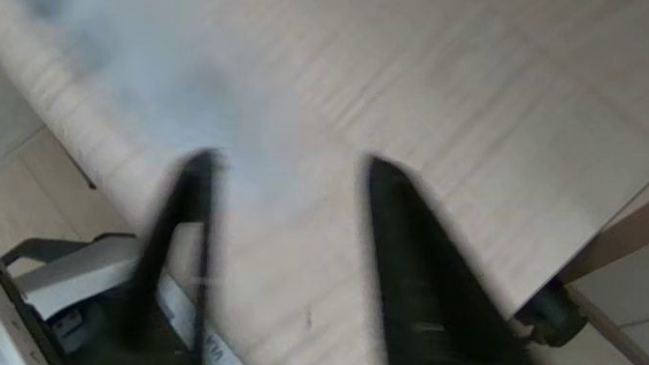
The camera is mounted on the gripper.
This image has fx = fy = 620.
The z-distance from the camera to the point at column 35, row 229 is 1198 mm.
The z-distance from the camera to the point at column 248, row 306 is 348 mm.
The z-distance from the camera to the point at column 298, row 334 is 342 mm.
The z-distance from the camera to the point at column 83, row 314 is 881 mm.
